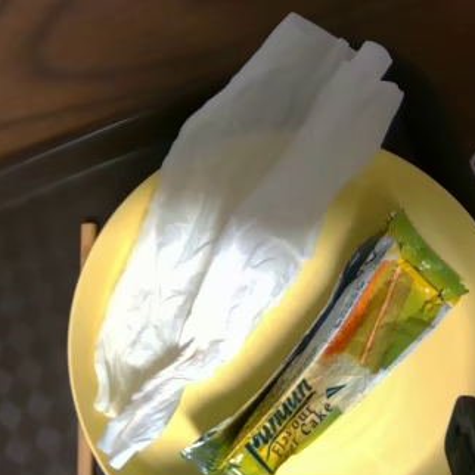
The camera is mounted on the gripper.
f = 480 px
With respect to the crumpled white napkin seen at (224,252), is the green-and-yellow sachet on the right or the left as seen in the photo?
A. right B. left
A
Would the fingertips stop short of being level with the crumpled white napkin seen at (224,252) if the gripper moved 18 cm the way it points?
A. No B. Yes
A
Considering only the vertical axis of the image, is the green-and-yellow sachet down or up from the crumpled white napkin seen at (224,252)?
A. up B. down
B
